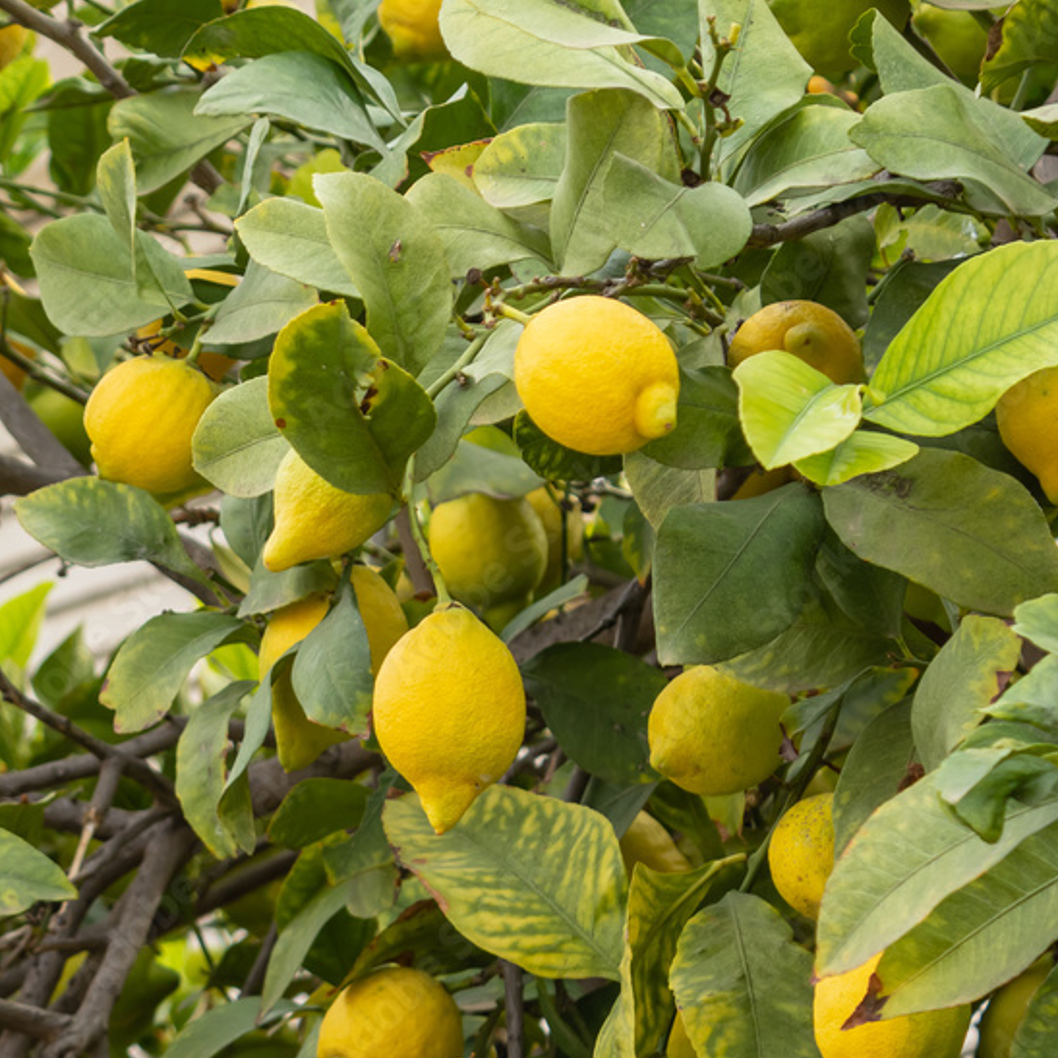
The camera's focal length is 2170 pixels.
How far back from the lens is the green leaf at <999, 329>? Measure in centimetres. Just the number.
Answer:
78.9
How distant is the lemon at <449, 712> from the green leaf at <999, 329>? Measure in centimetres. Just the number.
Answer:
26.5
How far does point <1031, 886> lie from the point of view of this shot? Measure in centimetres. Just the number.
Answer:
83.3
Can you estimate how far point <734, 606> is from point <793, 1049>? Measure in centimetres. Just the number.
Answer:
19.5
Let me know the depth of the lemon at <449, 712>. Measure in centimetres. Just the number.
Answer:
90.5
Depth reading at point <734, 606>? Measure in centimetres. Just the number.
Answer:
88.6
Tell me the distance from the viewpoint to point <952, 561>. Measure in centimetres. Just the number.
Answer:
87.7
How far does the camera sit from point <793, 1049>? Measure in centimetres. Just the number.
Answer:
92.4
